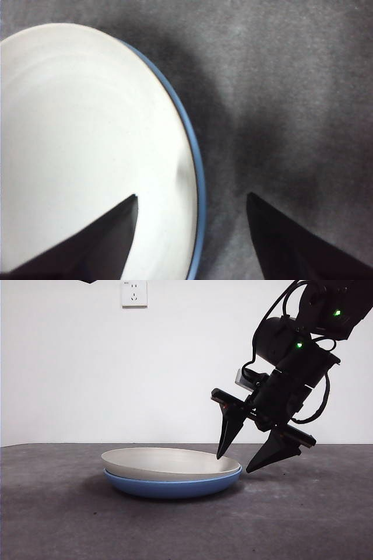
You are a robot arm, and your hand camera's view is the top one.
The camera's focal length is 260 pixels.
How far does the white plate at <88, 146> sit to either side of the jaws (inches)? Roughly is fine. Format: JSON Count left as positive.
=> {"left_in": 3}
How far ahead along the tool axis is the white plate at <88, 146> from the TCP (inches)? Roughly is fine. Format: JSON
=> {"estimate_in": 2}
